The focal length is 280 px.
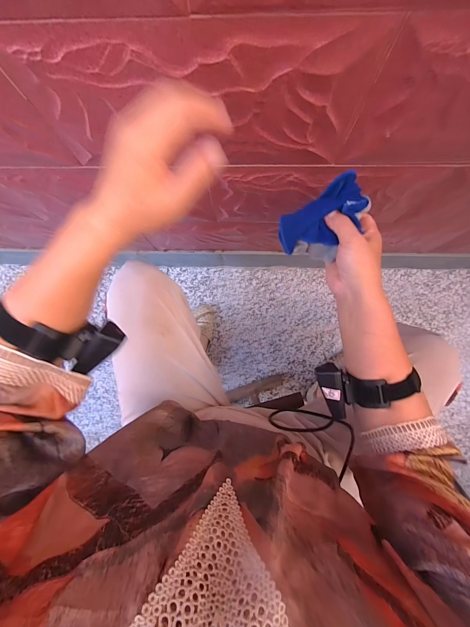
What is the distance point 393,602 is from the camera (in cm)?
18.0

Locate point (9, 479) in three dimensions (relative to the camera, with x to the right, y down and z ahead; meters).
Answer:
(-0.171, 0.125, 0.213)

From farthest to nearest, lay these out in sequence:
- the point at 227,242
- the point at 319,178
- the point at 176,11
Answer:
1. the point at 227,242
2. the point at 319,178
3. the point at 176,11

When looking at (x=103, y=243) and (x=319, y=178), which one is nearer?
(x=103, y=243)

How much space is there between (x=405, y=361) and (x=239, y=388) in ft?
1.905

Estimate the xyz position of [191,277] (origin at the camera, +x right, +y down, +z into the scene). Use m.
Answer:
(-0.144, -0.120, 0.916)

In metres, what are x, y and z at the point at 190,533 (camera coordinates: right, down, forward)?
(-0.031, 0.152, 0.198)

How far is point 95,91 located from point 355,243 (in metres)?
0.344

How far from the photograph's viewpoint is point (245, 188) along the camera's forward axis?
483mm

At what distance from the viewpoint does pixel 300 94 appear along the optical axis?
0.308 metres

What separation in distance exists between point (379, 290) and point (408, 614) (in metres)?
0.276

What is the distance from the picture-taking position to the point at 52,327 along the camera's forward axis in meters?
0.255

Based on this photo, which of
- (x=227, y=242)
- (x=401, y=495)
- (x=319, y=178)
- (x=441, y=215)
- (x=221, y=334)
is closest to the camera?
(x=401, y=495)

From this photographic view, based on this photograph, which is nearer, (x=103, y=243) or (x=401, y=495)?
(x=103, y=243)

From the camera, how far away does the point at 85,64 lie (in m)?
0.275

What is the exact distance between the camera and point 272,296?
0.907 meters

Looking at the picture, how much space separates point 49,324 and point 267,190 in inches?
15.58

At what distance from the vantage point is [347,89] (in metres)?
0.304

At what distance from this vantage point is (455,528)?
0.238m

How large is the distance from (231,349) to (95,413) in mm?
466

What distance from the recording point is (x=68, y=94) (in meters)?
0.306

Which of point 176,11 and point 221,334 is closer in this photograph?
point 176,11

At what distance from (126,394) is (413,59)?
564 millimetres
